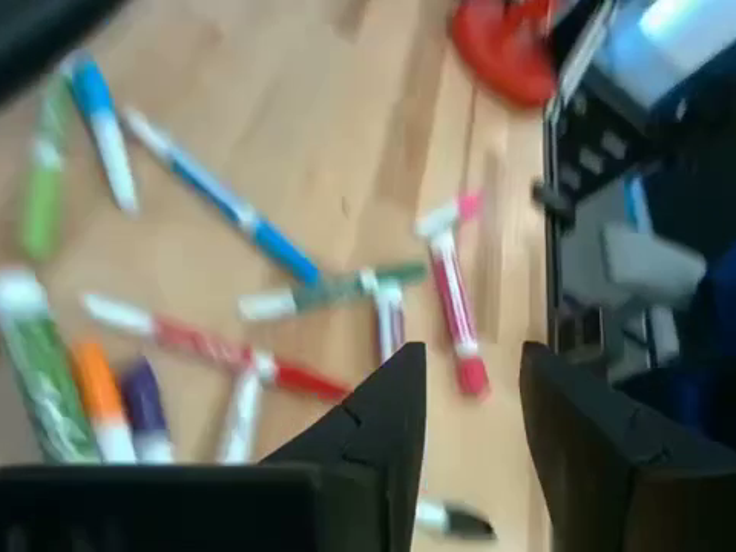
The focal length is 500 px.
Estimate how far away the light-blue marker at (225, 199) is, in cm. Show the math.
Physical size ~ 14.1 cm
Opposite edges: (124, 111), (318, 281)
Apparent size = sqrt((318 - 124)**2 + (281 - 111)**2) = 258 px
Distance = focal length * physical size / apparent size = 500 * 14.1 / 258 = 27.3 cm
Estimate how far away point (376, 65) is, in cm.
43.5
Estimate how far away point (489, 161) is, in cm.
47.6
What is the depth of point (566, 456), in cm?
8.0
